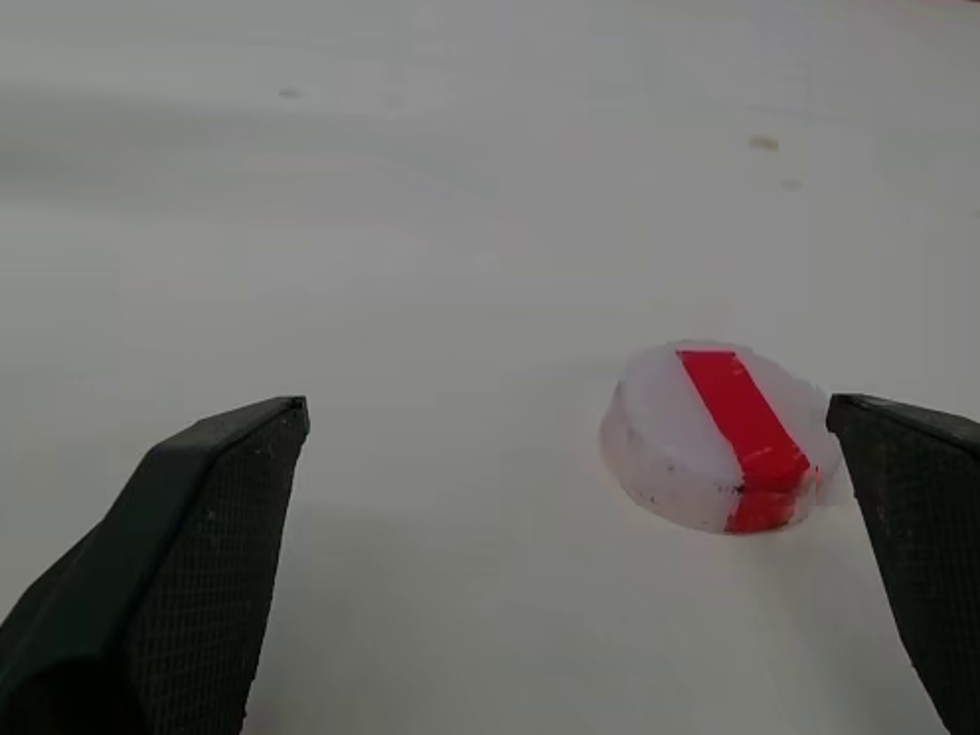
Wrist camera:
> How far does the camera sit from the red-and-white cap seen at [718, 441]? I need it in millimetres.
approx. 138 mm
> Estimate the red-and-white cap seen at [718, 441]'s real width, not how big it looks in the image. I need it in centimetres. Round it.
approx. 4 cm
